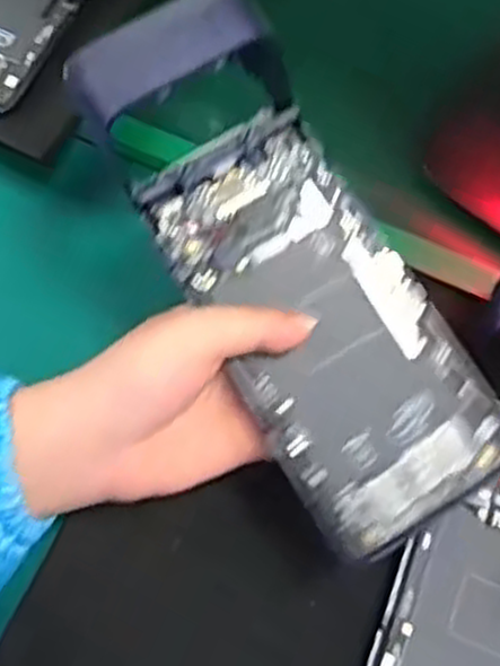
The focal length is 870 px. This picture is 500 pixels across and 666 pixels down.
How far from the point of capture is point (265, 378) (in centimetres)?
34.4

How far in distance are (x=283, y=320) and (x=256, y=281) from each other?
25 millimetres

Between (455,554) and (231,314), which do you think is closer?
(231,314)

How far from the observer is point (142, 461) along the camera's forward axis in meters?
0.341

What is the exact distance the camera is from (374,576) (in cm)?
38.8

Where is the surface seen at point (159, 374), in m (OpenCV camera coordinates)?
(-0.034, 0.015, 0.331)

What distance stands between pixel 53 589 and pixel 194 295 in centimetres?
14.3

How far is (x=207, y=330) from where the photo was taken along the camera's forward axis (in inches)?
12.96

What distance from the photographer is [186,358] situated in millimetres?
331

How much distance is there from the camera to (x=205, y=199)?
35.2 cm

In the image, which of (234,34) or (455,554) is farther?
(455,554)

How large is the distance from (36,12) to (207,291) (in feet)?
0.640

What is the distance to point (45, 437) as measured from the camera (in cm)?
33.6

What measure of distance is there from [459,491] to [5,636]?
0.197 m

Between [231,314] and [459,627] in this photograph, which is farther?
[459,627]

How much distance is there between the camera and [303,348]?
0.347 meters

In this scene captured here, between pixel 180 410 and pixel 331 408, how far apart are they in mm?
59

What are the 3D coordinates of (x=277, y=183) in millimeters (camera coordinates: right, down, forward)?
(11, -62, 355)

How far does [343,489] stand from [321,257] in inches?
3.52

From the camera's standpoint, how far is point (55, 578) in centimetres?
38.6

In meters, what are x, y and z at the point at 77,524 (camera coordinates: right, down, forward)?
(-0.077, 0.084, 0.393)
